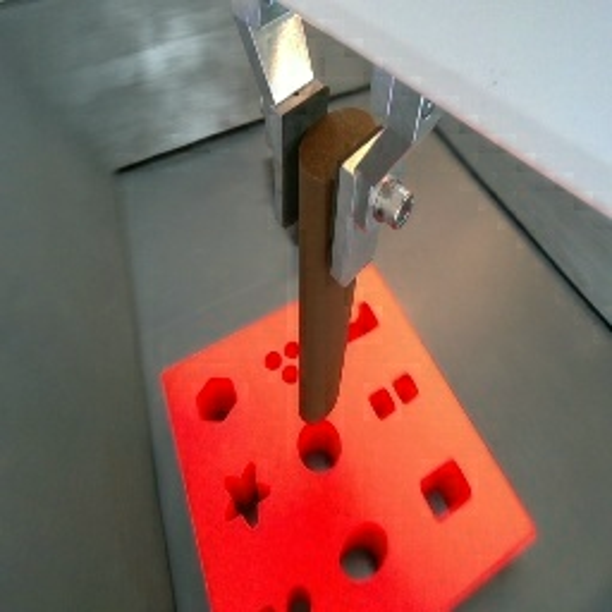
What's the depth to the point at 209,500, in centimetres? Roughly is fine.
29 cm

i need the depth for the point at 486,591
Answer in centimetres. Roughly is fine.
30 cm

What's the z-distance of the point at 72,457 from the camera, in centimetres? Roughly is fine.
30 cm

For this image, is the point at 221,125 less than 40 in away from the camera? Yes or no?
Yes

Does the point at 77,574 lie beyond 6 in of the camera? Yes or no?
Yes

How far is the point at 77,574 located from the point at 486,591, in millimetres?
309 mm

